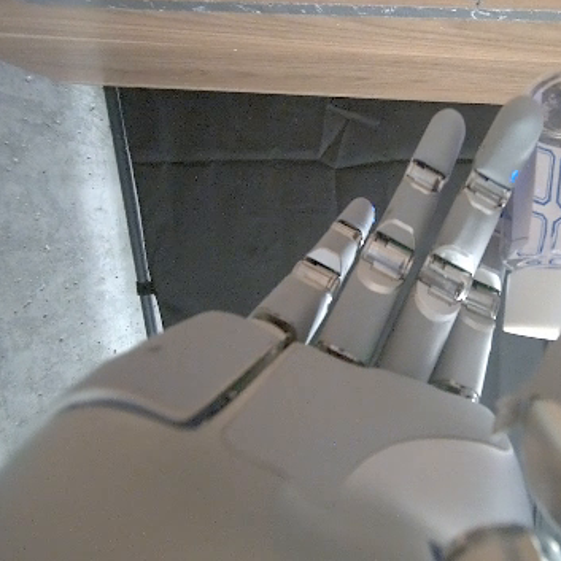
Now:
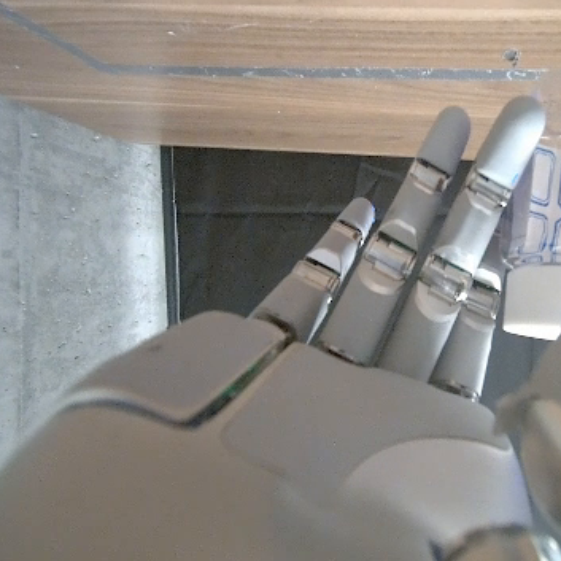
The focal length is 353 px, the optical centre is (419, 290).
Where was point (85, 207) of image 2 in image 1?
[28, 157]
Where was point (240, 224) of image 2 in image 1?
[203, 173]
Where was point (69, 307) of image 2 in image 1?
[28, 265]
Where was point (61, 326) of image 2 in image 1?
[23, 285]
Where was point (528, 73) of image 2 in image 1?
[492, 13]
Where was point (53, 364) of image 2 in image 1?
[21, 324]
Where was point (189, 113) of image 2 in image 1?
[135, 51]
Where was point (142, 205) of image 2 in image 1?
[92, 154]
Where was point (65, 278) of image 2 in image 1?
[20, 235]
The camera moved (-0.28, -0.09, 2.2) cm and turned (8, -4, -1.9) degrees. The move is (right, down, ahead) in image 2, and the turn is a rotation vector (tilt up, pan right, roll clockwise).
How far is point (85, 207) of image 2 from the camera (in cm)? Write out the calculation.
In image 1: (28, 157)
Lens distortion: small, but non-square pixels can throw off triangulation
Estimated depth: about 57.2 cm
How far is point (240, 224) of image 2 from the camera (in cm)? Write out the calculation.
In image 1: (203, 173)
Lens distortion: small, but non-square pixels can throw off triangulation
Estimated depth: about 66.3 cm
